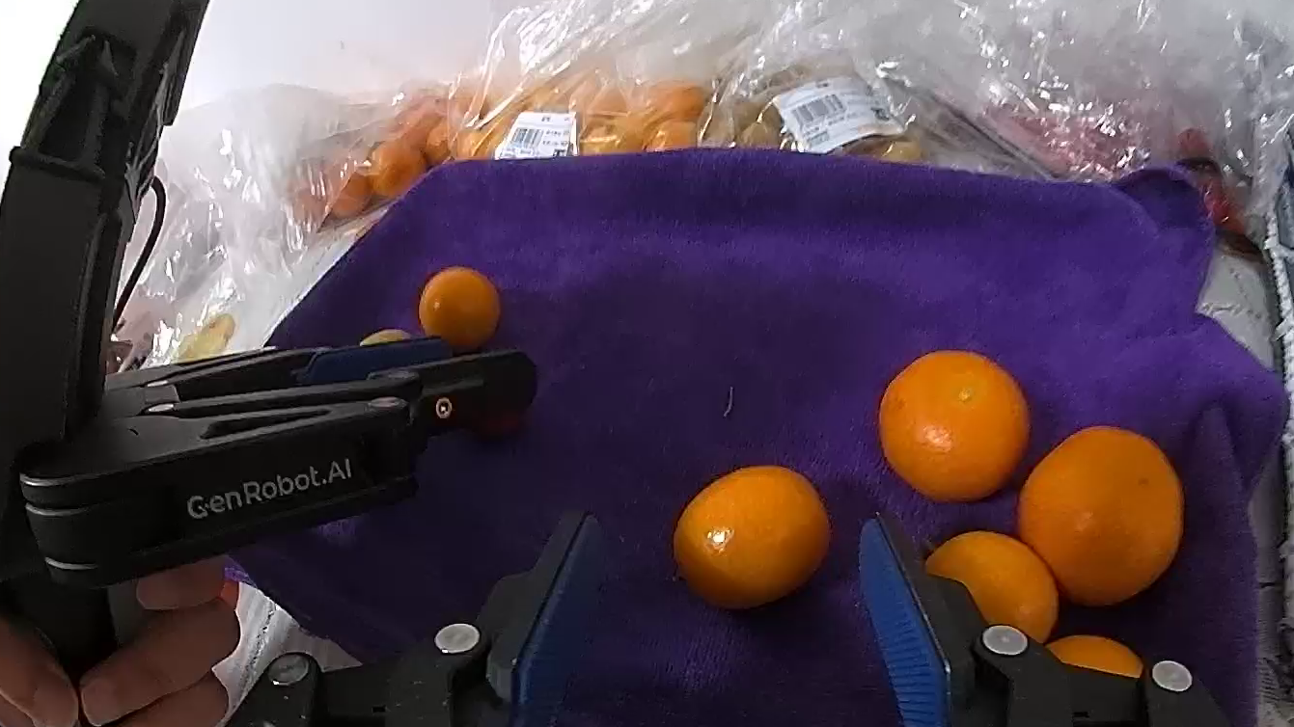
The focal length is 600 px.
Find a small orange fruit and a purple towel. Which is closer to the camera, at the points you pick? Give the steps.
Small orange fruit: at (754, 532), depth ≈ 12.7 cm
Purple towel: at (710, 314), depth ≈ 21.1 cm
Depths: 12.7 < 21.1
Closer to the camera: small orange fruit
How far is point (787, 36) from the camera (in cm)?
26.4
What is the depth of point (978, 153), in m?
0.22
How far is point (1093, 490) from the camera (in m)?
0.11
